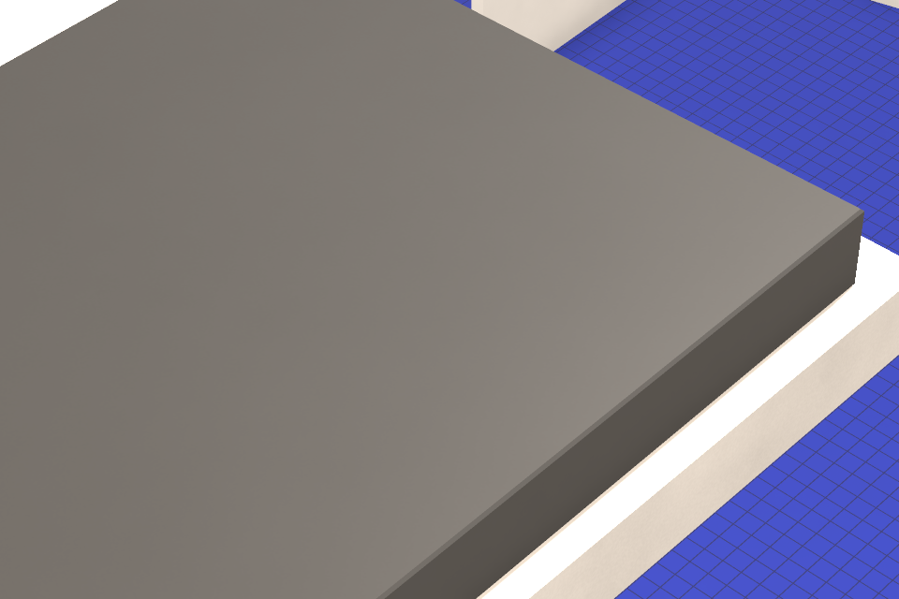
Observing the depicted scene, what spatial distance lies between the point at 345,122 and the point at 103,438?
0.13 meters

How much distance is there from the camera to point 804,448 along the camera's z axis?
1857 mm

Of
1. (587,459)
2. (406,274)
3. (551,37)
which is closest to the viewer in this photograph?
(587,459)

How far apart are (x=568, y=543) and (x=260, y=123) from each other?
5.98 inches

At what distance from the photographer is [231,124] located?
63.0 centimetres

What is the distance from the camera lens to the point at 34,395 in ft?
1.81

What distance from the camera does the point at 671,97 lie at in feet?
7.23

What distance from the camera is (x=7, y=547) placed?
0.52 meters

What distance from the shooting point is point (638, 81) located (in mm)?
2223

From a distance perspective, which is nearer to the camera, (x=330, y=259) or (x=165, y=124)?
(x=330, y=259)

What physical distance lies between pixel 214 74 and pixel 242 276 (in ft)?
0.28

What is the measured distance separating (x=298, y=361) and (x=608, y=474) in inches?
3.06

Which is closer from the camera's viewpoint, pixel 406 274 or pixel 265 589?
pixel 265 589

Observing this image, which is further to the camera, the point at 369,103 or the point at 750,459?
the point at 369,103

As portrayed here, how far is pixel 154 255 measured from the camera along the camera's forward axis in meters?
0.59

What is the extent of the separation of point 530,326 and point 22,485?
126 millimetres

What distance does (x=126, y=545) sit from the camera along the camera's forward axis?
1.696 feet

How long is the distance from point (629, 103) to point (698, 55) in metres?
1.64

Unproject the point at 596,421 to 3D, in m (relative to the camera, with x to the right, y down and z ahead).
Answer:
(0.034, 0.028, 0.544)

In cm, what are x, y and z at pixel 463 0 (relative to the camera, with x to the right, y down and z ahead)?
(1.3, -29.3, 232.7)

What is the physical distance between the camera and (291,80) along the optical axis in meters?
0.65

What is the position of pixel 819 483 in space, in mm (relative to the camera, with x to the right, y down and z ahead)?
(285, 142, 1829)

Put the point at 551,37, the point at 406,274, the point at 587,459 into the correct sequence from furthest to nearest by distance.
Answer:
the point at 551,37 → the point at 406,274 → the point at 587,459
